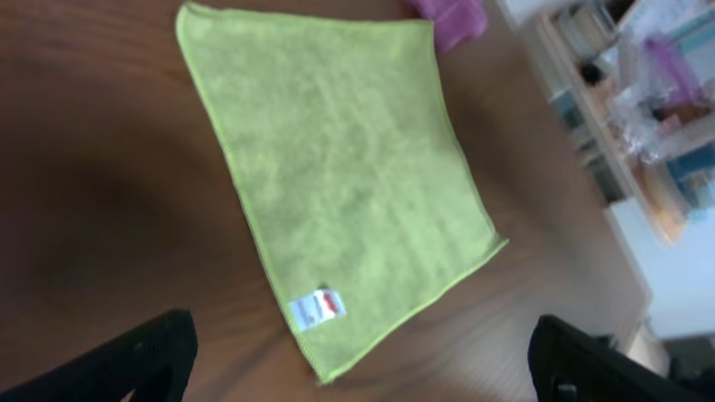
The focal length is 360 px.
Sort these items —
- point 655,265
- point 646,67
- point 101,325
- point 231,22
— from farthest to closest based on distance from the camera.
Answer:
1. point 655,265
2. point 646,67
3. point 231,22
4. point 101,325

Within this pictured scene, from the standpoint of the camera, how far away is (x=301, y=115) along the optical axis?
0.32 meters

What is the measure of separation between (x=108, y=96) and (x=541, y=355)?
26.3 cm

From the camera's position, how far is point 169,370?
0.08 metres

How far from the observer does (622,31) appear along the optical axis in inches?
45.84

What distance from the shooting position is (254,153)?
0.28 meters

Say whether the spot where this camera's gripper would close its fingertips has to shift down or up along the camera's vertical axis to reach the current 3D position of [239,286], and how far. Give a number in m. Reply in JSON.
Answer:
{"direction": "down", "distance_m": 0.021}

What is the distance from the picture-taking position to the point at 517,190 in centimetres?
54.6

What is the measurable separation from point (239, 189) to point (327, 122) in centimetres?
11.8

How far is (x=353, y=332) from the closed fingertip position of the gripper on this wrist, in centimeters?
19.0

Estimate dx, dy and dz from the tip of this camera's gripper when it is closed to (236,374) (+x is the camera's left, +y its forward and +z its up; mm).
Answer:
(72, 117, -68)

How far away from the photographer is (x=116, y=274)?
193 millimetres

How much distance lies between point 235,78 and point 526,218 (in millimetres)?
439

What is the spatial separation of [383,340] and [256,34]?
285 mm

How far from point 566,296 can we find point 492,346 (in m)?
0.22

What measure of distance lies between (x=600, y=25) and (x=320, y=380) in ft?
4.33

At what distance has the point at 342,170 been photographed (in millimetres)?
328

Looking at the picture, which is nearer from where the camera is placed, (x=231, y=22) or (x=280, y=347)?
(x=280, y=347)

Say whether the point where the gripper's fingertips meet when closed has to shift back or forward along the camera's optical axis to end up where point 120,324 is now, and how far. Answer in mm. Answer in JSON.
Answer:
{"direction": "forward", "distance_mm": 91}

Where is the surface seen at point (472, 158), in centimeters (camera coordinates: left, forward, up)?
(-15.2, 49.3, 6.0)

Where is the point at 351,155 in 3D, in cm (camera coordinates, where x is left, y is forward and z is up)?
(0.9, 34.3, 4.3)

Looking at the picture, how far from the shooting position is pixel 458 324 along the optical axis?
352 mm

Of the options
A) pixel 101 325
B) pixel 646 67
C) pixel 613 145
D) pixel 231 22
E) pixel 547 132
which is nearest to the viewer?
pixel 101 325

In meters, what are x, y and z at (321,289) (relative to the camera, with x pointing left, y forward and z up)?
(0.029, 0.268, -0.065)

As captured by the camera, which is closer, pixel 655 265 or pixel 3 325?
pixel 3 325

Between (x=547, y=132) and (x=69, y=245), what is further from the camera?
(x=547, y=132)

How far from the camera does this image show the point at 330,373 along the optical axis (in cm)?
24.9
